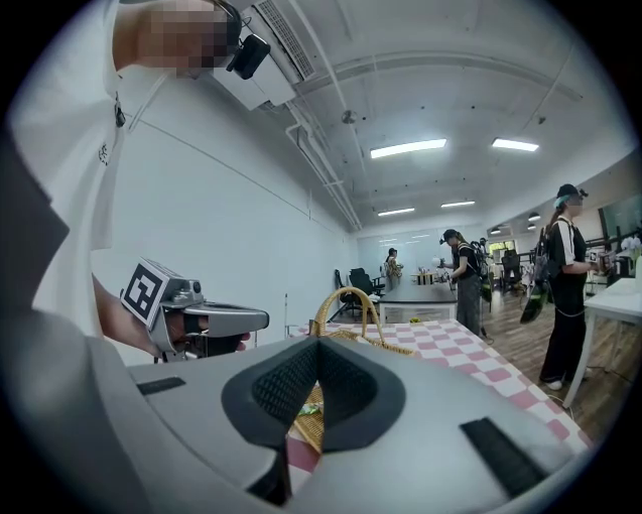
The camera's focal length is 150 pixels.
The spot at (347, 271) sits 4.62 metres from the camera.
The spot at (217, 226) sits 1.06 metres from the camera.
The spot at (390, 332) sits 0.75 metres from the camera.
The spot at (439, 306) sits 1.15 metres from the camera.
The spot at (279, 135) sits 1.92 metres from the camera.
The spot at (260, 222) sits 1.53 metres from the camera.
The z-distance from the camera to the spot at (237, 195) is 1.25 metres.
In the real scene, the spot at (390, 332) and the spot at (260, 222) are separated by 1.51 metres, point to point.
